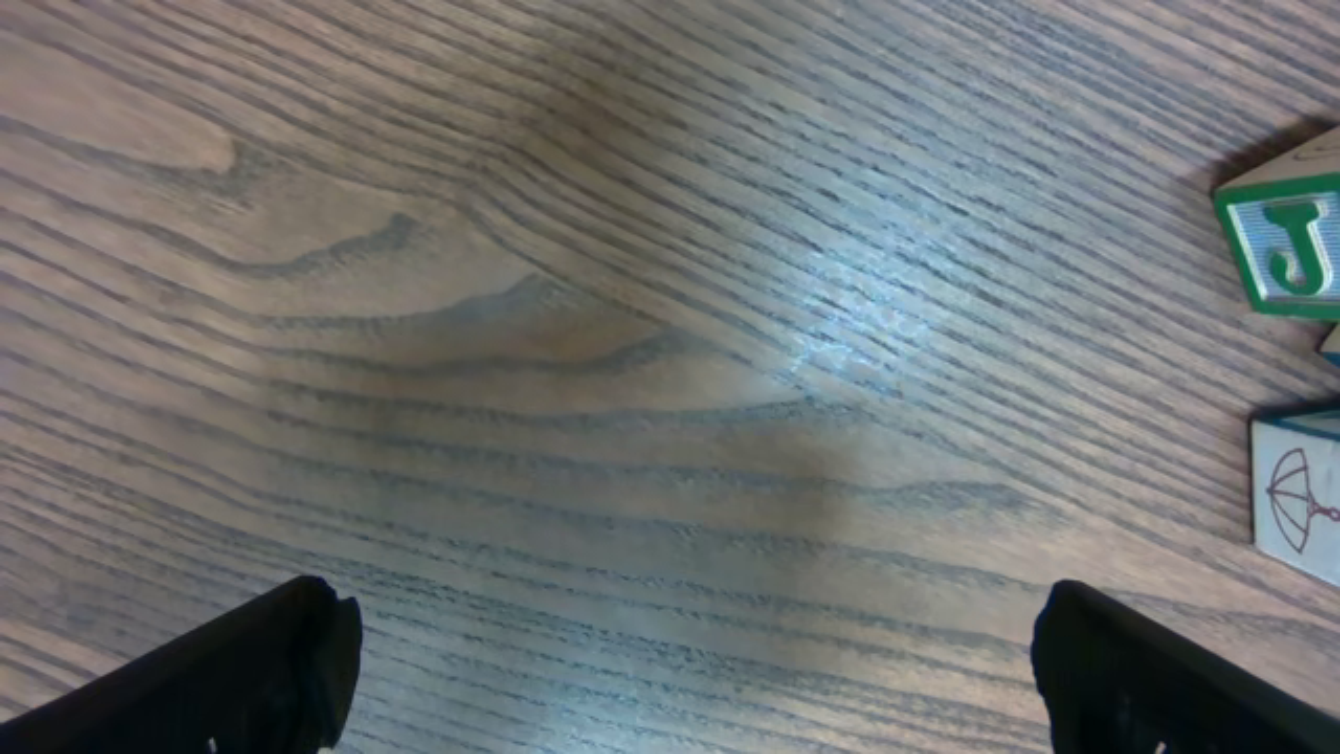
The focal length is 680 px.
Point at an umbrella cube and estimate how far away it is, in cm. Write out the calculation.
Pixel: (1297, 486)
Endpoints: (1293, 415), (1293, 566)
Size in pixels = 566 − 415 = 151 px
Actual size ≈ 3.2 cm
Distance = focal length × actual size ÷ size in pixels = 680 × 3.2 ÷ 151 = 14.4 cm
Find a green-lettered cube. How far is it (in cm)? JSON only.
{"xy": [1280, 237], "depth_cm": 12.9}
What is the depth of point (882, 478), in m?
0.152
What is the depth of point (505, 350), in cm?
14.8
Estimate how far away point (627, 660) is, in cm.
15.9
